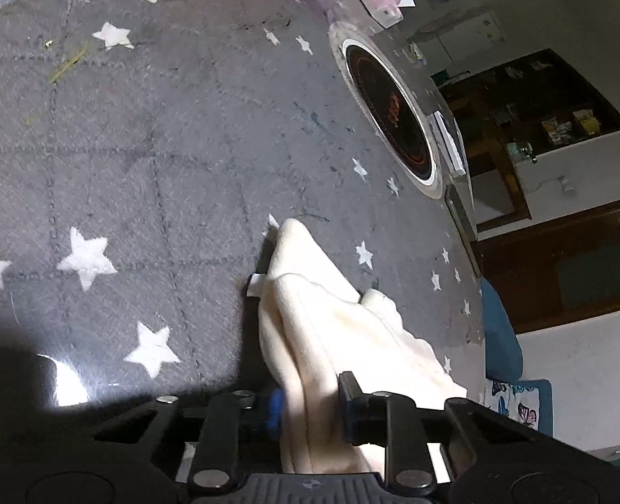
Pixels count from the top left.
If I'm looking through this camera, how far away is point (278,263)? No need to be exact. Say it as you would aloud.
Eighteen centimetres.
i need the depth for point (562,334)
No need to be exact. Say it as you would aloud.
One hundred sixty-three centimetres.
Give the depth of point (315,256) relative to the camera. No need to be exact. Say it as you would aloud.
Twenty centimetres.
Find the distance between point (79,260) and the camera. No need to be exact. Say it as you would aloud.
Eleven centimetres.
I'd like the distance from the camera to point (489,95). No need to be exact. Say it as you would aloud.
Three hundred eighty-two centimetres.
In this picture, how far from the camera is point (601,196)? No need to be exact. Say it as you would aloud.
One hundred ninety-three centimetres.
